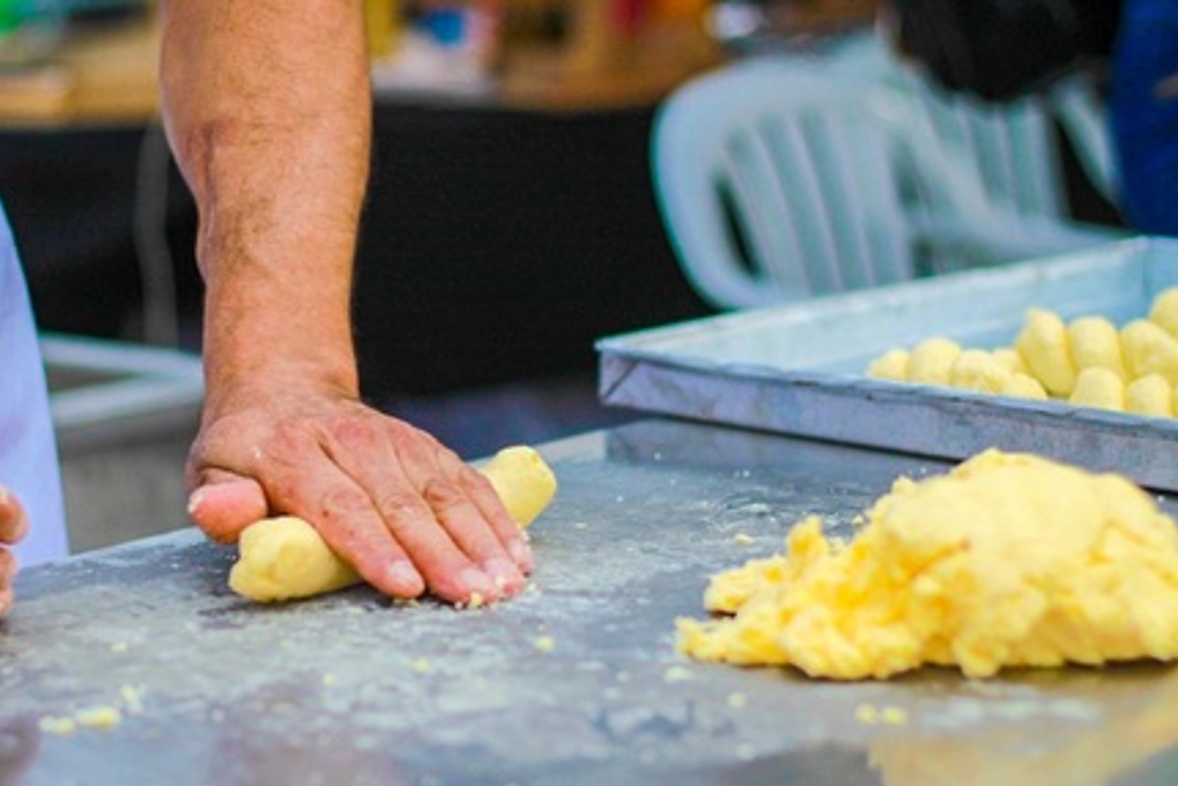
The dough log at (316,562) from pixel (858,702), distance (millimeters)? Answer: ~278 millimeters
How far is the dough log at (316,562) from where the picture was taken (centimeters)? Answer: ~147.6 centimeters
